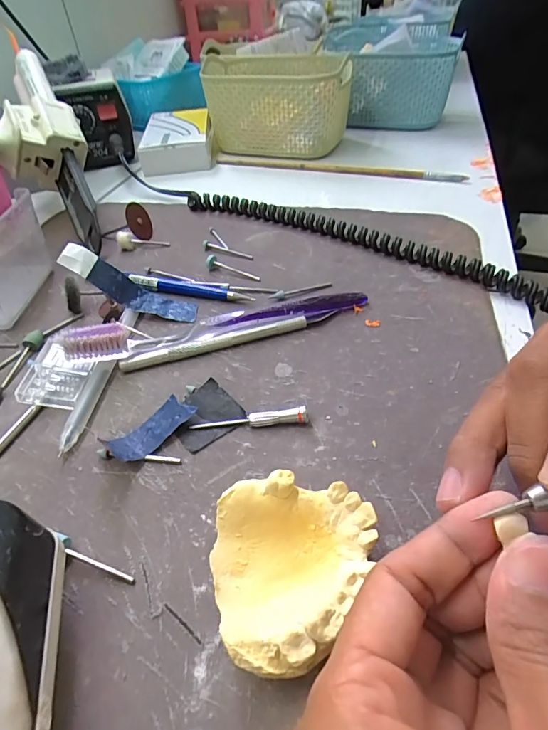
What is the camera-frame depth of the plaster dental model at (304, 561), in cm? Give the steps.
Edges: (288, 470), (288, 679)
Physical span across the view ≈ 7.6 cm
Span in pixels = 679 - 470 = 209 px
Focal length ≈ 420 px
Distance from the camera = focal length × physical span / span in pixels = 420 × 7.6 / 209 = 15.3 cm
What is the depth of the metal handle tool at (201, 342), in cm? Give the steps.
Edges: (118, 367), (306, 320)
Physical span across the view ≈ 11.9 cm
Span in pixels = √((306 - 118)² + (367 - 320)²) = 194 px
Distance from the camera = focal length × physical span / span in pixels = 420 × 11.9 / 194 = 25.8 cm
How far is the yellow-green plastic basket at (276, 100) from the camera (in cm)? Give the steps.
Edges: (203, 94), (350, 94)
Physical span across the view ≈ 18.0 cm
Span in pixels = 350 - 203 = 147 px
Distance from the camera = focal length × physical span / span in pixels = 420 × 18.0 / 147 = 51.4 cm
